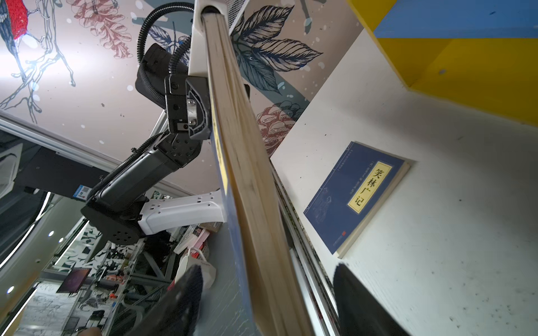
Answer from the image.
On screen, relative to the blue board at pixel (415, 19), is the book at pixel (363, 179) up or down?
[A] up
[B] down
[B] down
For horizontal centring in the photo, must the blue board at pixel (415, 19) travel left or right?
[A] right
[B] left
[B] left
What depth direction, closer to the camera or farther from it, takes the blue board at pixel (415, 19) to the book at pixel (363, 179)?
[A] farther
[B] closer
[A] farther
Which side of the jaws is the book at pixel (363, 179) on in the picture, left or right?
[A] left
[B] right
[B] right
